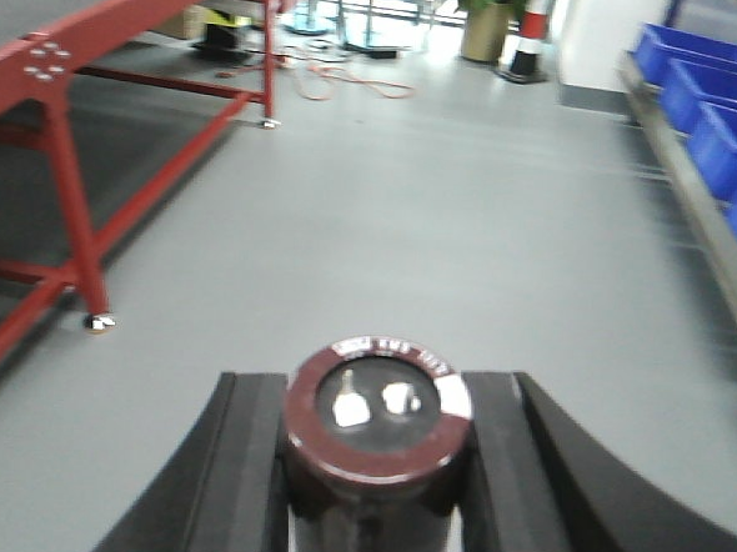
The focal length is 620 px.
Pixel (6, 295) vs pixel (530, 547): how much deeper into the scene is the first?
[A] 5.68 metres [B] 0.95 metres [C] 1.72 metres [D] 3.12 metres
[C] 1.72 metres
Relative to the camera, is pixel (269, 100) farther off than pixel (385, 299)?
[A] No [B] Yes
[B] Yes
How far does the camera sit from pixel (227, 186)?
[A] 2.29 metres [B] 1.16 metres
[A] 2.29 metres
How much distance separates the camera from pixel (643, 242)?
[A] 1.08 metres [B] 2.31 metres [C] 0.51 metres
[B] 2.31 metres
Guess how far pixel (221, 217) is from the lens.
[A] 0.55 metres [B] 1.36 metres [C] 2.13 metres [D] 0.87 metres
[C] 2.13 metres
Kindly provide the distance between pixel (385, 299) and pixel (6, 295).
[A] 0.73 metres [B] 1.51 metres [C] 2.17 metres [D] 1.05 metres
[D] 1.05 metres
